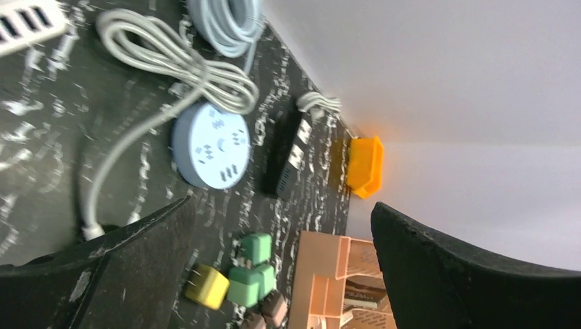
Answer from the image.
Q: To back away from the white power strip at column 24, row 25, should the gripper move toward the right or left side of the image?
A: right
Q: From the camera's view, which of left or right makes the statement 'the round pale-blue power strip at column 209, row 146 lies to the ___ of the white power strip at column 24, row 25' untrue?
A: left
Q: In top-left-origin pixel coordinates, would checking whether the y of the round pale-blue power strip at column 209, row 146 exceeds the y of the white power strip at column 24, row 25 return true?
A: yes
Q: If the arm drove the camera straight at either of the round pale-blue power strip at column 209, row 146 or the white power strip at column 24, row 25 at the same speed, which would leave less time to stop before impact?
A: the white power strip
